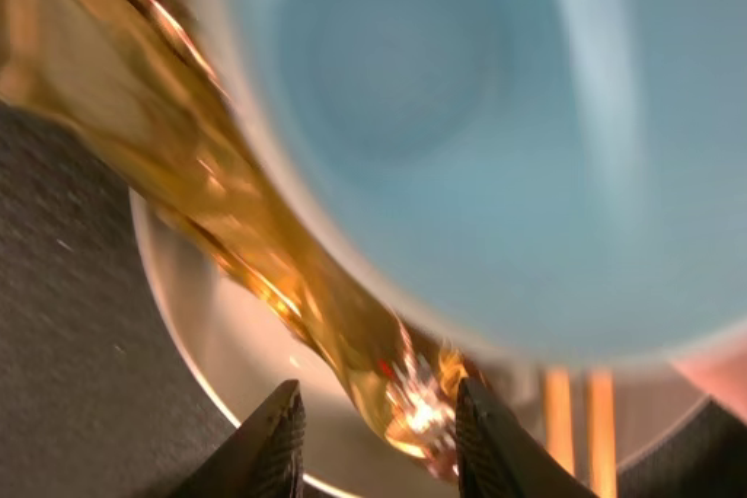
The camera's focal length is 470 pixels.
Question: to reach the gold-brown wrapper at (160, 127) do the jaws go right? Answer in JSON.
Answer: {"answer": false}

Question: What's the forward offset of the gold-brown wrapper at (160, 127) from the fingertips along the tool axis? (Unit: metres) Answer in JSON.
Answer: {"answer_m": 0.036}

